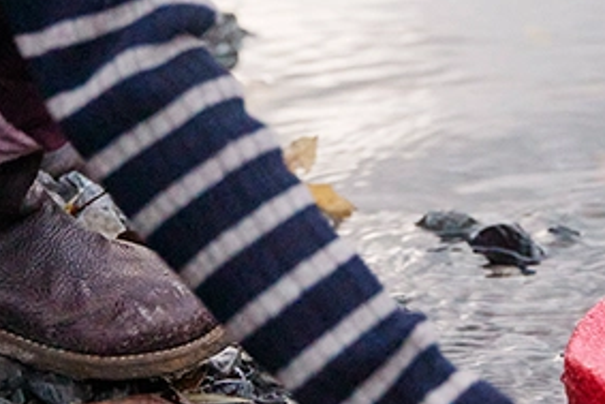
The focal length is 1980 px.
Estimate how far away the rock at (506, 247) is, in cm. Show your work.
Edges: (470, 247), (541, 247)
Actual size ≈ 4.9 cm
Apparent size = 541 - 470 = 71 px
Distance = focal length × actual size / apparent size = 1980 × 4.9 / 71 = 136.6 cm
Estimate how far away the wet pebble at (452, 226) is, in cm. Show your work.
Edges: (416, 224), (480, 224)
Actual size ≈ 4.6 cm
Apparent size = 480 - 416 = 64 px
Distance = focal length × actual size / apparent size = 1980 × 4.6 / 64 = 142.3 cm
